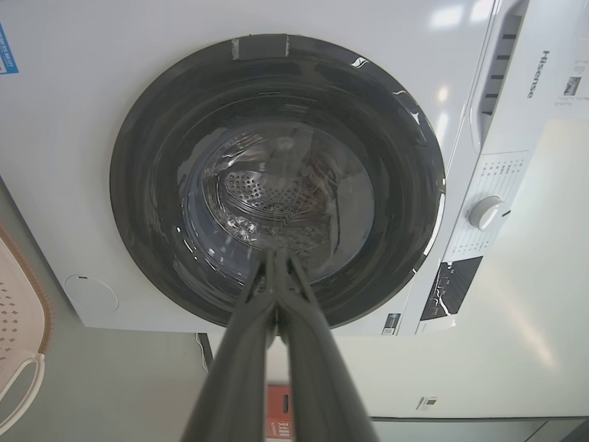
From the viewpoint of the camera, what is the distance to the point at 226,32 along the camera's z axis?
1.306ft

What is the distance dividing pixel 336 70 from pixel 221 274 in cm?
42.4

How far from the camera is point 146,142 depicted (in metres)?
0.445

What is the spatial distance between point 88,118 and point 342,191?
1.398 ft

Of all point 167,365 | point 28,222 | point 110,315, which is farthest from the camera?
point 167,365

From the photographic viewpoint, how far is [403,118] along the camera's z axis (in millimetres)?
458

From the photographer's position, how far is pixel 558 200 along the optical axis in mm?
555

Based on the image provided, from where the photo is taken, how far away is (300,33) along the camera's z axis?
1.314 ft

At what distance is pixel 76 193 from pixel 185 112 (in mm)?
273

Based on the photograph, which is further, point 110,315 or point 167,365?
point 167,365

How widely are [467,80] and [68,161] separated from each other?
63.6 centimetres

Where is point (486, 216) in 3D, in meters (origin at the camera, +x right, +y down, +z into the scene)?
(0.333, -0.008, 0.535)

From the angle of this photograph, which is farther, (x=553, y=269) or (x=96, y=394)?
(x=96, y=394)

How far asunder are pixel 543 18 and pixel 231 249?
1.961 ft

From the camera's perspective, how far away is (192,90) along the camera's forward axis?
41.4 centimetres

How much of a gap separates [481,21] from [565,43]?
128 millimetres

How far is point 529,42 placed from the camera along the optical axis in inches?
16.44

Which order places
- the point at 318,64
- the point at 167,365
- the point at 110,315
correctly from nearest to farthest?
1. the point at 318,64
2. the point at 110,315
3. the point at 167,365

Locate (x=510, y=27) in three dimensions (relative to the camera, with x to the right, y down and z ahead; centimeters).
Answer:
(28.5, -25.6, 41.0)

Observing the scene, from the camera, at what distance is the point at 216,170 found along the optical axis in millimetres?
513

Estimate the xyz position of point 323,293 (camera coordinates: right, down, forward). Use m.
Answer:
(0.058, 0.146, 0.606)

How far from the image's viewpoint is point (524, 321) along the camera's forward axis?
725 millimetres
